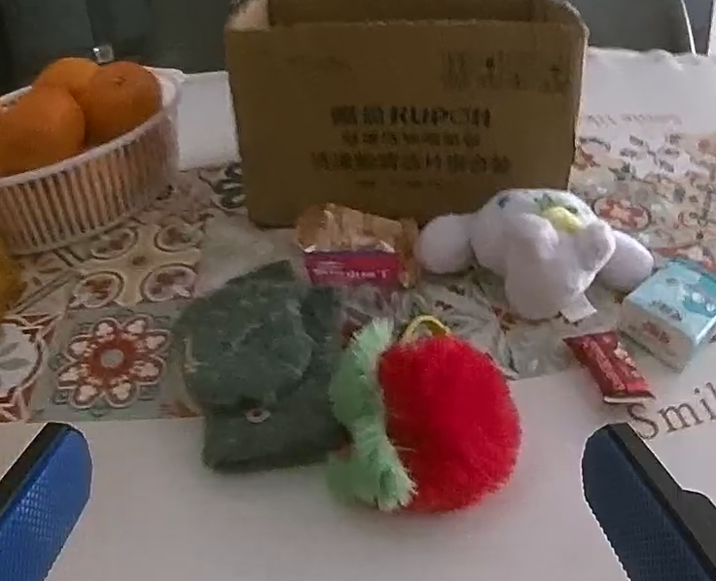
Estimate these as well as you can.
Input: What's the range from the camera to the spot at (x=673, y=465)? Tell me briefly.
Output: About 26.0 cm.
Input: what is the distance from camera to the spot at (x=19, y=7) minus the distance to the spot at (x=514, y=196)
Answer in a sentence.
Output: I'd say 105.2 cm.
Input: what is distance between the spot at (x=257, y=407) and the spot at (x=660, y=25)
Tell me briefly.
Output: Looks like 94.4 cm.
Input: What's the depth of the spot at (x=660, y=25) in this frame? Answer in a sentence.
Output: I'd say 84.8 cm.
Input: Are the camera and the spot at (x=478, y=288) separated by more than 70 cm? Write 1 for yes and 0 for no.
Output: 0
